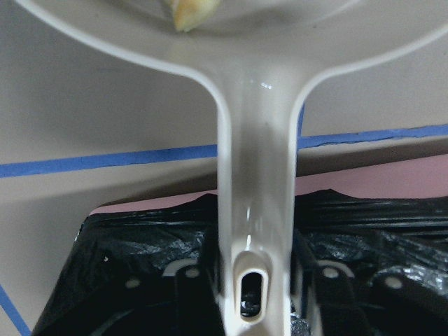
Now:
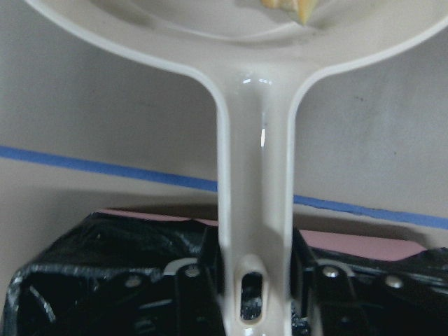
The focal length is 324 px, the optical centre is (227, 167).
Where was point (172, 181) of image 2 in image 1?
[172, 156]
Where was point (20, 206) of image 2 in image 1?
out of view
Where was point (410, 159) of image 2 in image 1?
out of view
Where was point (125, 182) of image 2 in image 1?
[115, 171]
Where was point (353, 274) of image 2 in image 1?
on the gripper
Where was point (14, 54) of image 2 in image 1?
out of view
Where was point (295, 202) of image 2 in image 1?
[324, 144]
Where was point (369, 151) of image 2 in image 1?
[410, 59]
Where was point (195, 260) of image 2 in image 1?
on the gripper
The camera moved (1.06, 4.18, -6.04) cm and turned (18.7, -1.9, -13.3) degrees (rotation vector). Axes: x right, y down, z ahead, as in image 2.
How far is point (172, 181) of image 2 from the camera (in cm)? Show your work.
Same point in image 1: (172, 156)
Lens distortion: small
Corrected for the turn = (172, 156) rotated by (-18.7, 1.9, 13.3) degrees = (173, 251)
Disparity in y = 251 - 181 = 70 px
Pixels from centre = 251 - 167 = 84 px
Depth = (focal length × move down - pixels from centre × move ahead) / disparity = (324 × 4.18 - 84 × (-6.04)) / 70 = (1354.32 - (-507.36)) / 70 = 1861.68 / 70 = 26.6 cm
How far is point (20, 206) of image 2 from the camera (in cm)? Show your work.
Same point in image 1: out of view, so can't triangulate
Estimated depth ≈ 26.1 cm
